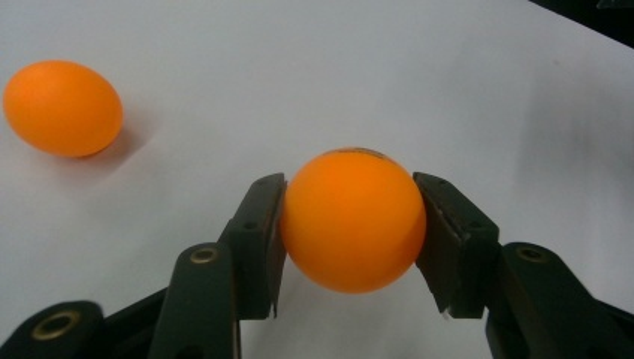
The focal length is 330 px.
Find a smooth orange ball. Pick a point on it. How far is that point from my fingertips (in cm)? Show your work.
Where the fingertips would meet: at (344, 201), depth ≈ 11.4 cm
Smooth orange ball: at (62, 106), depth ≈ 12.4 cm
Ahead = object depth - fingertip depth = 12.4 - 11.4 = 1.0 cm
Right of the fingertips ≈ -10.8 cm
Down from the fingertips ≈ -3.6 cm
Distance = √(ahead² + right² + down²) = √(1.0² + (-10.8)² + (-3.6)²) = 11.4 cm
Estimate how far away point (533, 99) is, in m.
0.235
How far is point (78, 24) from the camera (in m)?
0.192
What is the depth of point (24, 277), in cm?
12.0
